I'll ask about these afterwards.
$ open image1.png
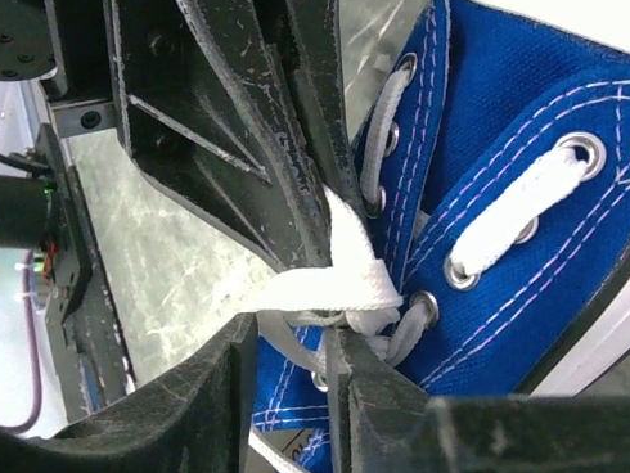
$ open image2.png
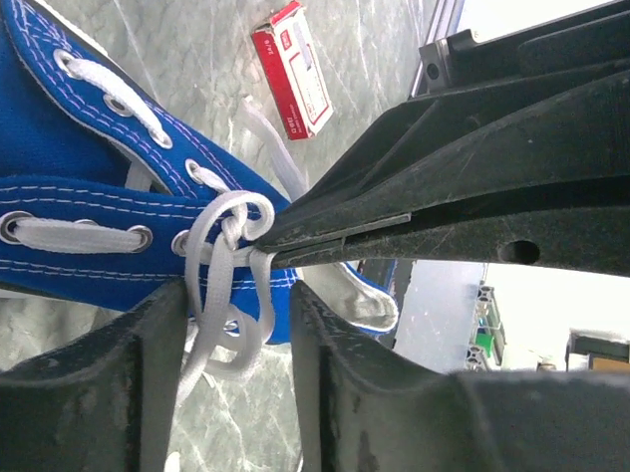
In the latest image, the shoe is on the left.
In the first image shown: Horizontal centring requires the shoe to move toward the left.
